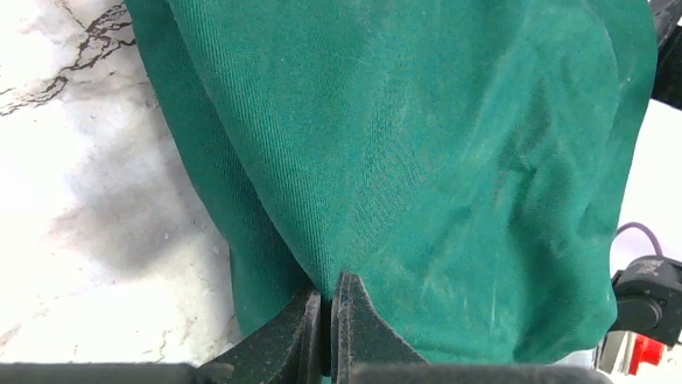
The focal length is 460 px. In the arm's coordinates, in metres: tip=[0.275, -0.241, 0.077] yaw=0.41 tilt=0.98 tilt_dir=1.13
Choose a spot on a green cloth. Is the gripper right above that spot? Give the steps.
Green cloth: at (410, 116)
Spot straight below the gripper: (289, 269)
Gap right in the picture ~ 0.063 m
Gap up in the picture ~ 0.050 m
Picture right, in the arm's axes = (cos(yaw), sin(yaw)) = (cos(0.41), sin(0.41)) = (0.917, 0.399)
Picture up, in the arm's axes = (-sin(yaw), cos(yaw)) = (-0.399, 0.917)
Move = gap right * picture right + gap up * picture up = 0.063 * (0.917, 0.399) + 0.050 * (-0.399, 0.917) = (0.038, 0.071) m
New position = tip + move = (0.275, -0.241) + (0.038, 0.071) = (0.313, -0.170) m
Length of the move = sqrt(0.038**2 + 0.071**2) = 0.081 m
Lined up (within 0.02 m)? 0.081 >= 0.02, so no
